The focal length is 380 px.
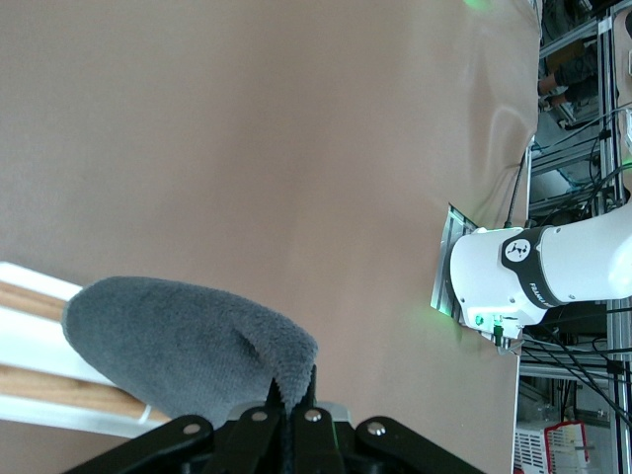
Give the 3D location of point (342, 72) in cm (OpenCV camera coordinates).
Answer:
(3.5, -25.7, 58.2)

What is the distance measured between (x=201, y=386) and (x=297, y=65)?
0.474 meters

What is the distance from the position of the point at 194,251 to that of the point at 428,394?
1.319 feet

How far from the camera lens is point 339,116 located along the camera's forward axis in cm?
56.0

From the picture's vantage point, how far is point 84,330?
216mm

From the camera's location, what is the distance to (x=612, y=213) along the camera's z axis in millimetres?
482

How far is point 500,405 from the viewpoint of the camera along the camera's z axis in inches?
26.41

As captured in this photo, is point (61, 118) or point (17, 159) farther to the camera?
point (61, 118)

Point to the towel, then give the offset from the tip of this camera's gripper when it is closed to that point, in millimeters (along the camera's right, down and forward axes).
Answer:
(178, 346), offset (-54, -14, 11)

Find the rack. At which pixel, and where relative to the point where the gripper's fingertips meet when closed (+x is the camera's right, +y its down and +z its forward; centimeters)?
(30,341), offset (-21.7, 1.6, 13.4)

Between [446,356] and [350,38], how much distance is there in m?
0.532

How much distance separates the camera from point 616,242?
457mm

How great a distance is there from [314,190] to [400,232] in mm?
166

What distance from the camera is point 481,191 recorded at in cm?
75.7

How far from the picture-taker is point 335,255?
0.508 m

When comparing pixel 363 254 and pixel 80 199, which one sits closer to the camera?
pixel 80 199

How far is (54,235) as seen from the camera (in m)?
0.327

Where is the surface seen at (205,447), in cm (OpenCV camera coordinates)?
(-3.2, 5.8, 10.7)

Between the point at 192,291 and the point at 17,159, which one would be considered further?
the point at 17,159
